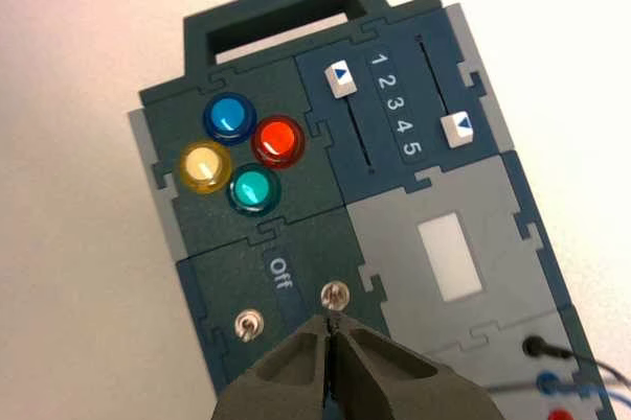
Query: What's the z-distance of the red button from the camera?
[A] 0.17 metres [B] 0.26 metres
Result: [B] 0.26 metres
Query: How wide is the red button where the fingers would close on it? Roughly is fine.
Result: 0.03 metres.
